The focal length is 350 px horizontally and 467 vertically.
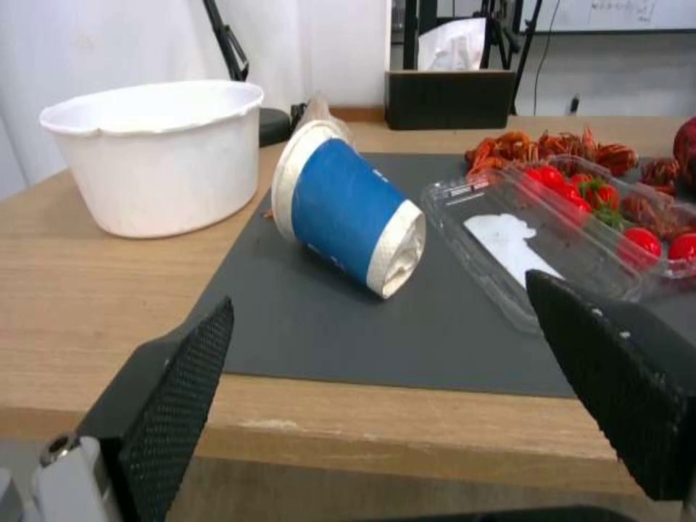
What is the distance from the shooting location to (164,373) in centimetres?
8.1

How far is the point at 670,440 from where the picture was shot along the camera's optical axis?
6.6 cm

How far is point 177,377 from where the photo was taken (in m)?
0.085

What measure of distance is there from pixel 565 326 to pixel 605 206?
0.321 meters

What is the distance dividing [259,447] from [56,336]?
0.590ft

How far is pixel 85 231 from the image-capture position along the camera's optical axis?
384 mm

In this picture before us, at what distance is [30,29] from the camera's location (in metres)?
0.738

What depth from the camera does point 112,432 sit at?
0.067 meters

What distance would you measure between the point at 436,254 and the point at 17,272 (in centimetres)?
39.0

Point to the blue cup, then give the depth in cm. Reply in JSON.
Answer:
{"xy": [348, 216], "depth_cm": 27.0}

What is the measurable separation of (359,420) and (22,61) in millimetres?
989

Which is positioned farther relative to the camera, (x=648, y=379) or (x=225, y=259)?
(x=225, y=259)

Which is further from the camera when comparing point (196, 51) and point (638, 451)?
point (196, 51)

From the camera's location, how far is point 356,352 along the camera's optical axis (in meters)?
0.239

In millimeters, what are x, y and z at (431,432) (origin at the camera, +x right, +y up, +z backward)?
(48, -69, -193)

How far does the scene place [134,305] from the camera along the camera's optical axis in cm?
28.7

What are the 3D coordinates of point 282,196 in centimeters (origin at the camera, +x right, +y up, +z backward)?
(-5.3, 4.4, -29.7)

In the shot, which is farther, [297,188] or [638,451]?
[297,188]
